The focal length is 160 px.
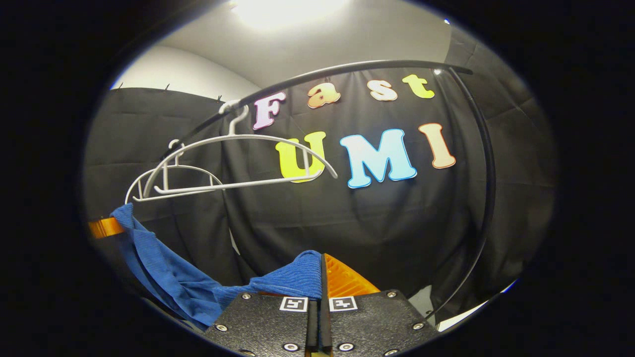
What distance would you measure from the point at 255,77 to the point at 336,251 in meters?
3.052

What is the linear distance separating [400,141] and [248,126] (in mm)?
1056

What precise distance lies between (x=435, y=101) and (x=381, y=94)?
1.232ft

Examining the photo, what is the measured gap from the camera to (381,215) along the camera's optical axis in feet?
2.289

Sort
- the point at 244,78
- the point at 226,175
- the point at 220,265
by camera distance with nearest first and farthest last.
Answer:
the point at 220,265, the point at 226,175, the point at 244,78

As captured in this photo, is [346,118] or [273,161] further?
[273,161]

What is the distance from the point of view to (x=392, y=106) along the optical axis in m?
0.772

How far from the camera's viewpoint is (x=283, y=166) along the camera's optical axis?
0.945 m

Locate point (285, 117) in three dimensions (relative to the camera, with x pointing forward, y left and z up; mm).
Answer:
(1008, 229, 514)

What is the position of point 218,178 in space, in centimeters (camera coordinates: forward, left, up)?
(102.4, 74.7, 3.4)

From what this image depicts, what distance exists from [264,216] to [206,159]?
67.9 centimetres

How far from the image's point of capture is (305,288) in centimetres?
8.2

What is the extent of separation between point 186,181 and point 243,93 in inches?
76.43

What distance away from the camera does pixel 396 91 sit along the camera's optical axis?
77.5 centimetres

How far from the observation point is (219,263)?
80.0 cm

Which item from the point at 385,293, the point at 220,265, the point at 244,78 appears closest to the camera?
the point at 385,293

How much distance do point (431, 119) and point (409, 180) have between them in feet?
1.517

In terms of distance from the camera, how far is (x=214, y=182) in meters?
0.993

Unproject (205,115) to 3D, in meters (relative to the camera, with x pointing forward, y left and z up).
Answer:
(0.989, 0.960, 0.643)

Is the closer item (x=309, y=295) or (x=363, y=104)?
(x=309, y=295)

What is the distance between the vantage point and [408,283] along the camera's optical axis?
2.097ft

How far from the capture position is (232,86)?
166.2 centimetres
